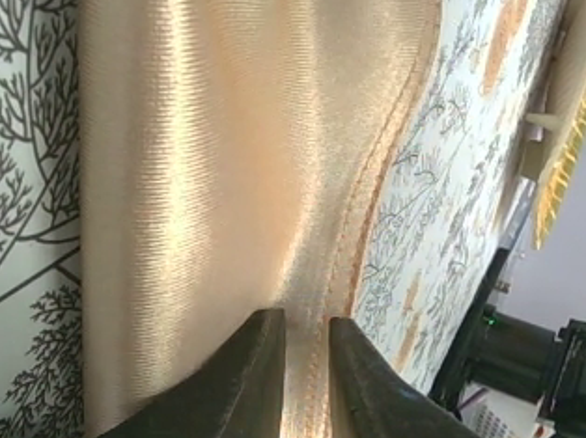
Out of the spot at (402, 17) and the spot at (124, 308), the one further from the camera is the spot at (402, 17).
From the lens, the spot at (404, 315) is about 31 centimetres away.
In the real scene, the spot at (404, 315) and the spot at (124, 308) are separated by 23 centimetres, point to point.
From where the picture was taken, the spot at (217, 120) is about 10 centimetres away.
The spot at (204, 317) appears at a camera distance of 11 centimetres.
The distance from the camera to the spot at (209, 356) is 12 centimetres.
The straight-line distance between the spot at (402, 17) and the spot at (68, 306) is 8 centimetres.
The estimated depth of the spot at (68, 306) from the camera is 10 centimetres.
